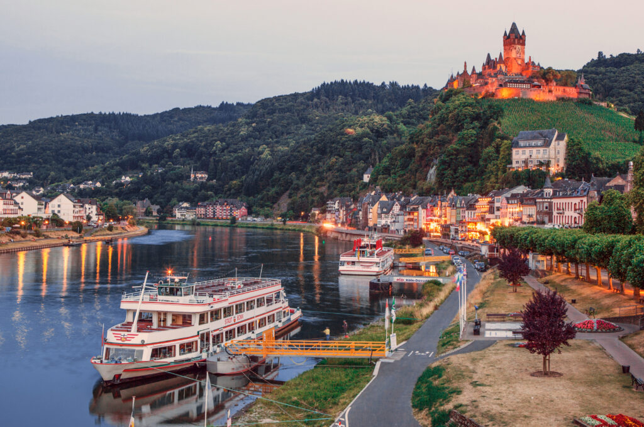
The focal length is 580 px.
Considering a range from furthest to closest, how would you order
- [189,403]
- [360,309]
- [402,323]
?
1. [360,309]
2. [402,323]
3. [189,403]

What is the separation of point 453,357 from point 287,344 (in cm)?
1273

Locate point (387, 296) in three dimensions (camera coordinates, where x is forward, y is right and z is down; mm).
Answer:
(66312, 7400, 9437)

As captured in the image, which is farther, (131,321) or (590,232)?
(590,232)

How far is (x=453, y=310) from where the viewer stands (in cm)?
4794

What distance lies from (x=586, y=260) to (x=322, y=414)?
3493 centimetres

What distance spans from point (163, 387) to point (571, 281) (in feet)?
137

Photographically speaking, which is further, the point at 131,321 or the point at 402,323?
the point at 402,323

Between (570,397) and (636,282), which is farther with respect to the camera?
(636,282)

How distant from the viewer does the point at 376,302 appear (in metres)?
62.6

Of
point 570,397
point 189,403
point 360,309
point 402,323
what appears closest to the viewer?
point 570,397

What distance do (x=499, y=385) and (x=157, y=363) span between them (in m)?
20.2

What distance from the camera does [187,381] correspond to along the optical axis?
3544 cm

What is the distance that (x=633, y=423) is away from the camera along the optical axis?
19.5 m

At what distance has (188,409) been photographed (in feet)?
103

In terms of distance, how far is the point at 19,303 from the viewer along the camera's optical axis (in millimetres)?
58250

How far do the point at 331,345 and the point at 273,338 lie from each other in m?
4.87

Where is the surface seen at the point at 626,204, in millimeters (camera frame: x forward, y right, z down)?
(58594, 30544, -948)

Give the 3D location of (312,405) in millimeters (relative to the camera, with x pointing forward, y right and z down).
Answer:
(28125, -470, 9279)

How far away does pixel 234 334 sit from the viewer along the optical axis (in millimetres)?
41062

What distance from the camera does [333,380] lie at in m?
31.5

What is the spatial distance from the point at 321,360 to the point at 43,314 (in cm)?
2941

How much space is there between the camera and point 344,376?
32.2m
